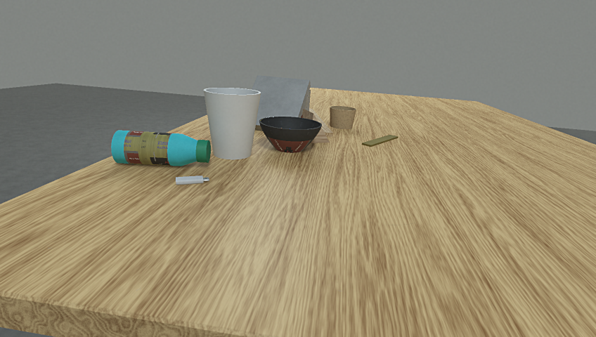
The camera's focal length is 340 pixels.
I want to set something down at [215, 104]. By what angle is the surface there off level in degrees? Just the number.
82
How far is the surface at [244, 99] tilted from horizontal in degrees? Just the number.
83
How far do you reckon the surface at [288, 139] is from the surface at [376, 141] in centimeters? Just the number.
20
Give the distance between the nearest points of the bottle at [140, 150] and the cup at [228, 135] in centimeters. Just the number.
2
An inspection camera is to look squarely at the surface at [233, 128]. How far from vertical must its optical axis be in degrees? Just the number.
83
